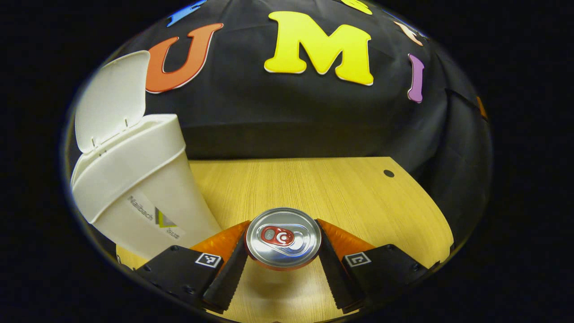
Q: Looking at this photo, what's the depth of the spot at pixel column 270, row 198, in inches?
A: I'd say 15.2 inches.
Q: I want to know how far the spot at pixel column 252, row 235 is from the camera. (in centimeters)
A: Roughly 10.7 centimeters.
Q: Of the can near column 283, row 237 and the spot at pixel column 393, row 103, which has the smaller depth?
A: The closer one is the can near column 283, row 237.
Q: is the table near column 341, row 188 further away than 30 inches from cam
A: no
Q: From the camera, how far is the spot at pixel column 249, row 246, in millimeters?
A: It's roughly 98 millimeters from the lens.
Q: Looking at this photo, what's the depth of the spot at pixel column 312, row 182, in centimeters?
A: It's about 45.5 centimeters away.
